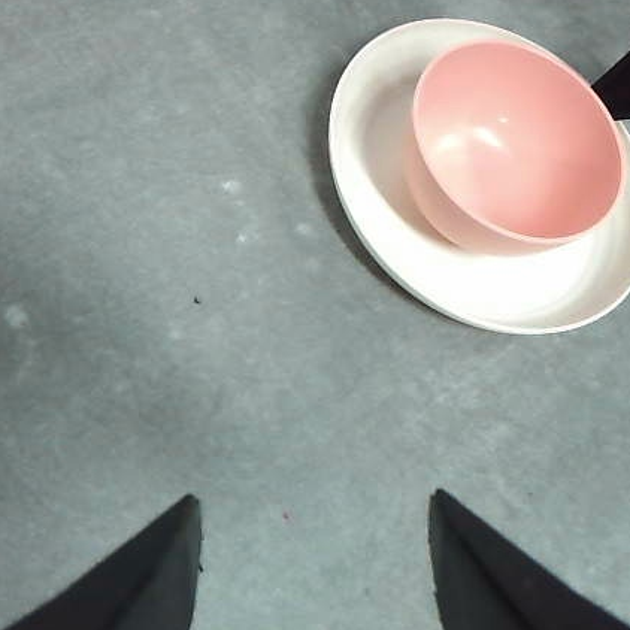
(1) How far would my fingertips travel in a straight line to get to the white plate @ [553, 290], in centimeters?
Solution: 31.2
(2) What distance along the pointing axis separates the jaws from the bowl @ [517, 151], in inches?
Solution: 12.5
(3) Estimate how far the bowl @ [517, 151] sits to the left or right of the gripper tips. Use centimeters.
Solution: 11.9 right
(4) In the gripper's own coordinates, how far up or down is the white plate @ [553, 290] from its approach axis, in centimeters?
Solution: 3.5 down
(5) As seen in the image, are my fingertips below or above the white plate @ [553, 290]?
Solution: below
